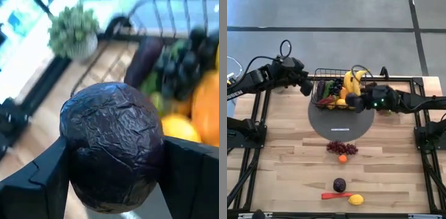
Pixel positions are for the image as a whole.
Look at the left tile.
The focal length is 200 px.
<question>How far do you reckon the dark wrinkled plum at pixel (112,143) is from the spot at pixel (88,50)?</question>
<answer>0.479m</answer>
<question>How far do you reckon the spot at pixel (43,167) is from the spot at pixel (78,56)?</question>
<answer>0.499m</answer>
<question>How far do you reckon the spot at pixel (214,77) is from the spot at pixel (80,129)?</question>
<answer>0.250m</answer>
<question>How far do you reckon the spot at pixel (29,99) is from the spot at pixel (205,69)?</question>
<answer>0.509m</answer>
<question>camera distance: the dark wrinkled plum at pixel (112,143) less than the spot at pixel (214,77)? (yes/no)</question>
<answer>Yes</answer>
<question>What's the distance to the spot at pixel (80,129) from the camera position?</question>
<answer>0.088m</answer>
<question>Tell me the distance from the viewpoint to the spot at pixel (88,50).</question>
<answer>0.526m</answer>
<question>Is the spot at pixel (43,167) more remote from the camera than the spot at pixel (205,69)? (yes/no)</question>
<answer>No</answer>
